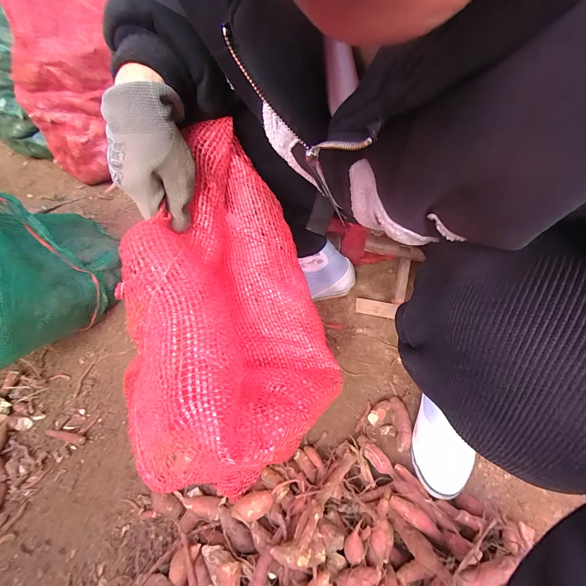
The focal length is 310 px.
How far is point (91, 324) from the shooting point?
0.673m

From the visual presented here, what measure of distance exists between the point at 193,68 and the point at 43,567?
66.3 centimetres

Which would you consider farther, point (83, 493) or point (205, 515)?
point (83, 493)

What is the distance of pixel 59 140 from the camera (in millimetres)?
928

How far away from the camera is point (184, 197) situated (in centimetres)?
31.3

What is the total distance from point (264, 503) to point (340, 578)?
117mm

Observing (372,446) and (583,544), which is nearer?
(583,544)

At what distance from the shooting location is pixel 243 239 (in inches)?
14.40

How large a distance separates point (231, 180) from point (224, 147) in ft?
0.116

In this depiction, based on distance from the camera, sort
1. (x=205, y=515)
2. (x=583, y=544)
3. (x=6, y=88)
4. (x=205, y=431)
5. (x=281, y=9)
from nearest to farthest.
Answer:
(x=583, y=544) < (x=281, y=9) < (x=205, y=431) < (x=205, y=515) < (x=6, y=88)

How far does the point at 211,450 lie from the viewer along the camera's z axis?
236mm

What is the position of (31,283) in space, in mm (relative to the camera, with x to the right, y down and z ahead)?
(-474, -17, 556)

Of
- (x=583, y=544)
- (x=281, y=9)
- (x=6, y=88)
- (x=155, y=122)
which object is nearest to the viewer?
(x=583, y=544)

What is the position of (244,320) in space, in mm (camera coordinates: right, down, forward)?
(-59, 34, 374)

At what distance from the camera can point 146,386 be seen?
29.3 cm

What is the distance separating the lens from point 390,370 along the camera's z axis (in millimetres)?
567

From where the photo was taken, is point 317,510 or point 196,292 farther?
point 317,510

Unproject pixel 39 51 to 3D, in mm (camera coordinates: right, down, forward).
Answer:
(-658, -626, 795)

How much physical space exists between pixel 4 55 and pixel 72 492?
1.125m

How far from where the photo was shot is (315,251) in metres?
0.562

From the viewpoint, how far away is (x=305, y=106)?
207 mm

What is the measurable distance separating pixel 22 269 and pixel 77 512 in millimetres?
416

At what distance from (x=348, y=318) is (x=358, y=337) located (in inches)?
1.89
